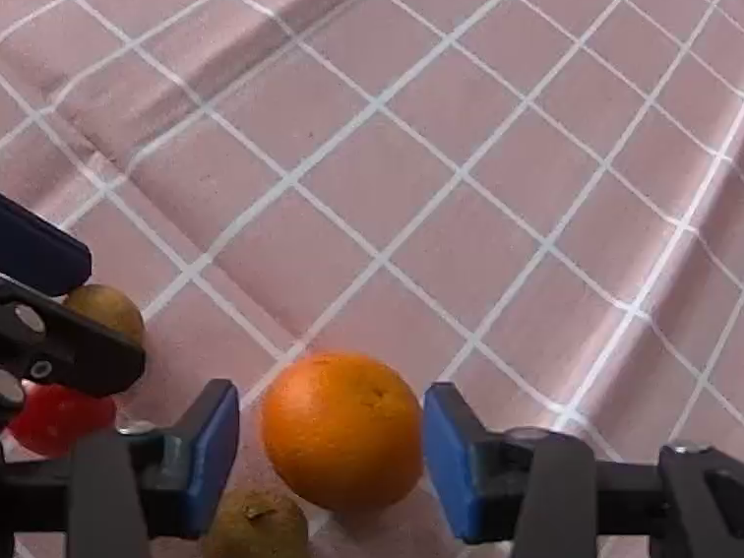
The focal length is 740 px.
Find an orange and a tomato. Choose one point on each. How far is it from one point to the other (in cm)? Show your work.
Orange: at (341, 419), depth ≈ 17.2 cm
Tomato: at (57, 414), depth ≈ 17.3 cm
Difference in the image plane ≈ 7.1 cm
Depth difference = 17.3 - 17.2 = 0.1 cm
Total distance = √(difference in the image plane² + depth difference²) = √(7.1² + 0.1²) = 7.1 cm
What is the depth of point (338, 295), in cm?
22.4
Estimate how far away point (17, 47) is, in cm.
24.3
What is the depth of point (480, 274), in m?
0.236
